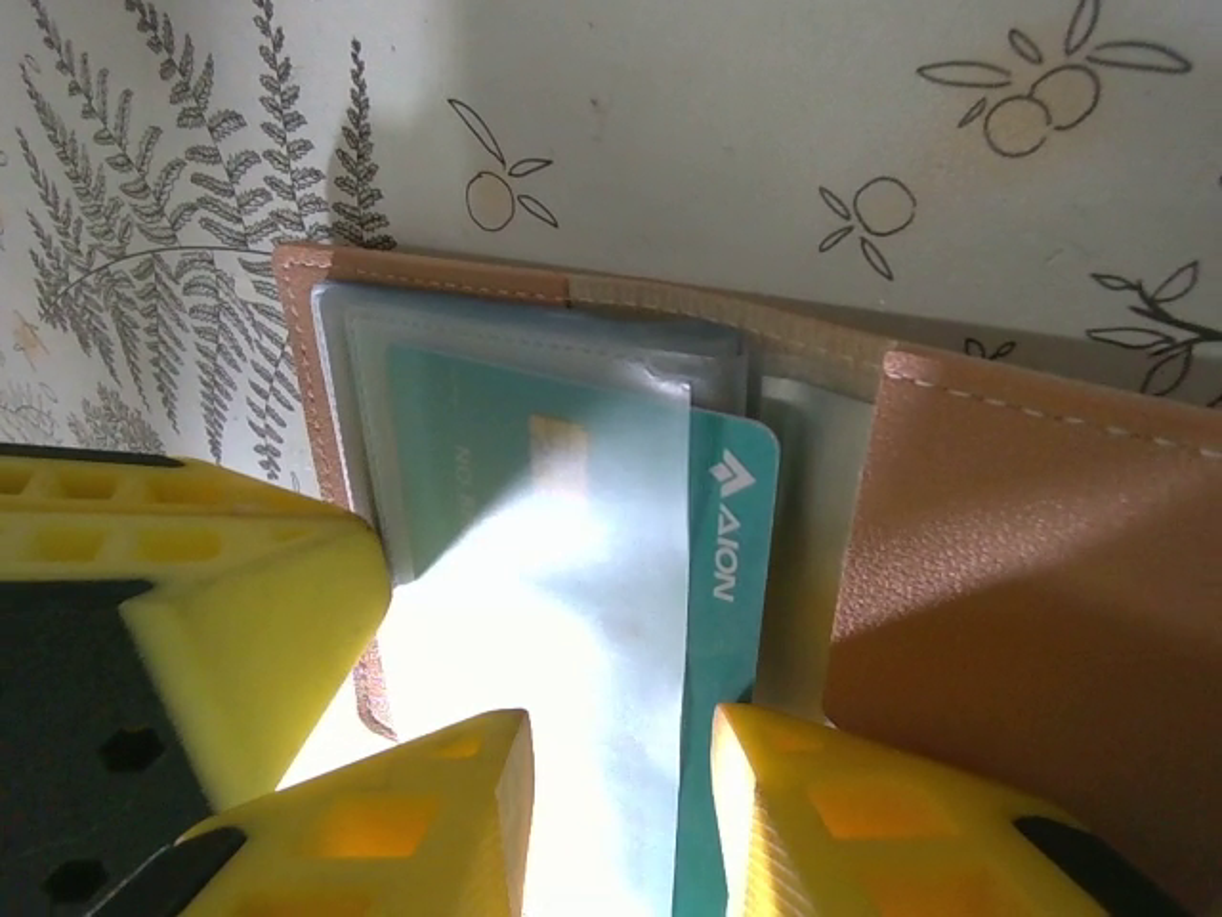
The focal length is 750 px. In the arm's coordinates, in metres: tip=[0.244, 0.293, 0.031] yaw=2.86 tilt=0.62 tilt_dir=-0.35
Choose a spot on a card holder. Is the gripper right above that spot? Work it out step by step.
Card holder: pixel (1012, 587)
Where the gripper would land: (654, 711)
Gap right in the image ≈ 0.037 m
Gap up in the image ≈ 0.033 m
Image right, in the arm's axes = (cos(yaw), sin(yaw)) = (cos(2.86), sin(2.86)) = (-0.961, 0.278)
Image up, in the arm's axes = (-sin(yaw), cos(yaw)) = (-0.278, -0.961)
Move = gap right * image right + gap up * image up = 0.037 * (-0.961, 0.278) + 0.033 * (-0.278, -0.961) = (-0.045, -0.021) m
Goal = tip + move = (0.244, 0.293) + (-0.045, -0.021) = (0.199, 0.272) m
Distance to move = sqrt((-0.045)^2 + (-0.021)^2) = 0.050 m
Lined up (within 0.02 m)? 0.050 >= 0.02, so no
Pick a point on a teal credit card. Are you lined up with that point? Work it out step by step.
Teal credit card: pixel (736, 453)
Where the gripper would land: (654, 711)
Gap right in the image ≈ 0.009 m
Gap up in the image ≈ 0.038 m
Image right, in the arm's axes = (cos(yaw), sin(yaw)) = (cos(2.86), sin(2.86)) = (-0.961, 0.278)
Image up, in the arm's axes = (-sin(yaw), cos(yaw)) = (-0.278, -0.961)
Move = gap right * image right + gap up * image up = 0.009 * (-0.961, 0.278) + 0.038 * (-0.278, -0.961) = (-0.019, -0.034) m
Goal = tip + move = (0.244, 0.293) + (-0.019, -0.034) = (0.225, 0.259) m
Distance to move = sqrt((-0.019)^2 + (-0.034)^2) = 0.039 m
Lined up (within 0.02 m)? 0.039 >= 0.02, so no
